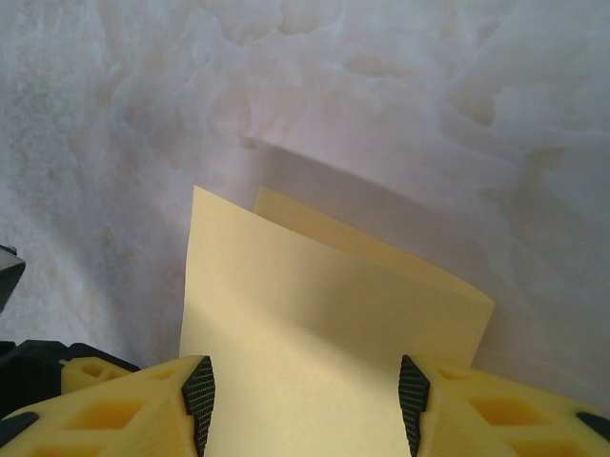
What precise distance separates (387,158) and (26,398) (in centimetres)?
19.7

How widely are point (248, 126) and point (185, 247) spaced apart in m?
0.069

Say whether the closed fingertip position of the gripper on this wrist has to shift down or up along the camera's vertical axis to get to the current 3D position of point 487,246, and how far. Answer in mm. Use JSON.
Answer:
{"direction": "up", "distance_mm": 32}

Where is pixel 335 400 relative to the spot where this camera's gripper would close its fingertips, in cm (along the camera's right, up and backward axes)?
(0.9, -1.9, -2.8)

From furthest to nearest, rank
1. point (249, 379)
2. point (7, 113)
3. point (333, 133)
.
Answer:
point (7, 113) → point (249, 379) → point (333, 133)

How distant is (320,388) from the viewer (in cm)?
12.5

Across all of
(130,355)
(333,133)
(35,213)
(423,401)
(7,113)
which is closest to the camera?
(423,401)

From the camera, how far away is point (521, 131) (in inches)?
3.50

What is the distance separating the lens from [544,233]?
8.6 centimetres

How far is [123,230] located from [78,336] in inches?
4.41

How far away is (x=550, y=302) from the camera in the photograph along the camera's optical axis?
0.086 metres

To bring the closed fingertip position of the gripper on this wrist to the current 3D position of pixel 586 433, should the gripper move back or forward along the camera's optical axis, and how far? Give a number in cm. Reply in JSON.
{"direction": "back", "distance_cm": 3.6}

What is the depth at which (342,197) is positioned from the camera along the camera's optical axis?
0.123 meters

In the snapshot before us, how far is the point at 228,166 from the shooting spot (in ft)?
0.525

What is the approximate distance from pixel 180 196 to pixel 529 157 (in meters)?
0.150

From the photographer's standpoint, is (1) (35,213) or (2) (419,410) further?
(1) (35,213)

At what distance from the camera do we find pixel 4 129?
413mm

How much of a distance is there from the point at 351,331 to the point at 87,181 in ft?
0.759

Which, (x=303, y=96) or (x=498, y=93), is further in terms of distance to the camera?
(x=303, y=96)

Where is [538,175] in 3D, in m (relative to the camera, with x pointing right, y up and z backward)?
(0.054, 0.013, -0.087)

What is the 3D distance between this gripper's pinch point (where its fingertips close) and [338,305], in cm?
3.1

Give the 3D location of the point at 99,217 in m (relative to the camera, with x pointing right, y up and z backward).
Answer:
(-0.138, 0.010, -0.250)

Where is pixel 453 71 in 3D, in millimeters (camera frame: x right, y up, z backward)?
(39, 43, -99)

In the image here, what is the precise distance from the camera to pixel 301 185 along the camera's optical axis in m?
0.134

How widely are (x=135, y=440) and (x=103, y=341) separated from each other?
225 mm

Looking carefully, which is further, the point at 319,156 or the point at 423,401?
the point at 319,156

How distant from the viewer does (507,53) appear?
90 millimetres
